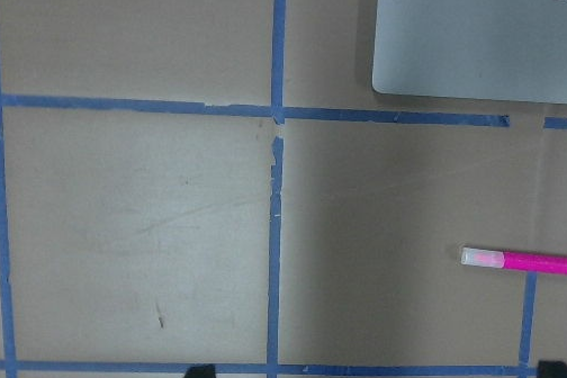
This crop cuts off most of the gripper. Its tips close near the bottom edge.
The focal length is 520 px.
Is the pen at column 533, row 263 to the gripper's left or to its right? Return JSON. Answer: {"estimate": "right"}
